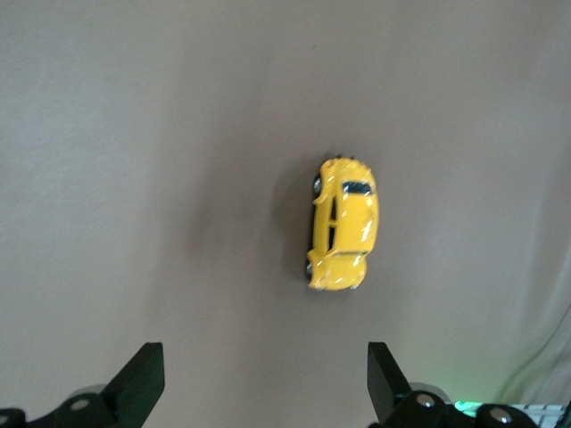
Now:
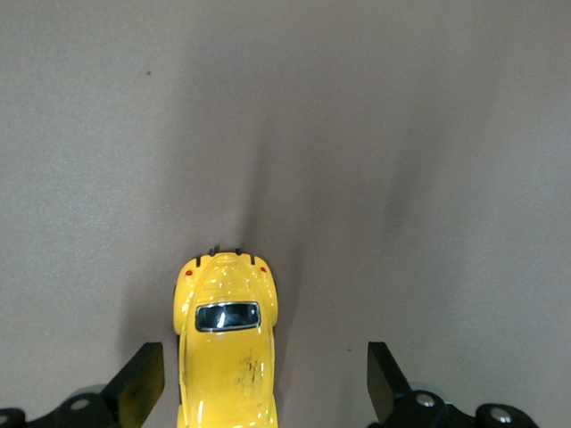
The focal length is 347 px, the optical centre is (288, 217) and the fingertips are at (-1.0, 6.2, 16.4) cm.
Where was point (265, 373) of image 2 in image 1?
[374, 220]
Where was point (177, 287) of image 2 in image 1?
[323, 172]
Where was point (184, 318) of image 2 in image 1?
[330, 188]
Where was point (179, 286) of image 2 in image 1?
[324, 172]
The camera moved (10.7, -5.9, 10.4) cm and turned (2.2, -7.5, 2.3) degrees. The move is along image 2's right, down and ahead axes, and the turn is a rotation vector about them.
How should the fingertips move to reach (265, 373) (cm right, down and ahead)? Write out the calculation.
Same point in image 1: (374, 220)
Lens distortion: small
Corrected for the turn = (374, 220) rotated by (-2.2, 7.5, -2.3) degrees = (425, 229)
Shift in x = 425 - 265 = 160 px
Pixels from centre = 425 - 288 = 137 px
Depth = (focal length * move right - pixels from centre * move ahead) / shift = (347 * 10.7 - 137 * 10.4) / 160 = (3712.9 - 1424.8) / 160 = 2288.1 / 160 = 14.3 cm
Right of the camera = (x - centre x) * depth / focal length = (265 - 288) * 14.3 / 347 = -0.9 cm
Down from the camera = (y - centre y) * depth / focal length = (373 - 217) * 14.3 / 347 = 6.4 cm
From the fingertips = (right, down, depth) - fingertips = (-0.9, 6.4, 14.3) - (-1.0, 6.2, 16.4) = (0.1, 0.2, -2.1) cm
Is that point where the fingertips would close? yes
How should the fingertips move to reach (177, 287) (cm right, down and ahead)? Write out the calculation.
Same point in image 1: (323, 172)
Lens distortion: small
Corrected for the turn = (323, 172) rotated by (-2.2, 7.5, -2.3) degrees = (368, 182)
Shift in x = 368 - 177 = 191 px
Pixels from centre = 368 - 288 = 80 px
Depth = (focal length * move right - pixels from centre * move ahead) / shift = (347 * 10.7 - 80 * 10.4) / 191 = (3712.9 - 832) / 191 = 2880.9 / 191 = 15.1 cm
Right of the camera = (x - centre x) * depth / focal length = (177 - 288) * 15.1 / 347 = -4.8 cm
Down from the camera = (y - centre y) * depth / focal length = (287 - 217) * 15.1 / 347 = 3.0 cm
From the fingertips = (right, down, depth) - fingertips = (-4.8, 3.0, 15.1) - (-1.0, 6.2, 16.4) = (-3.8, -3.2, -1.3) cm
Is that point where the fingertips would close? no
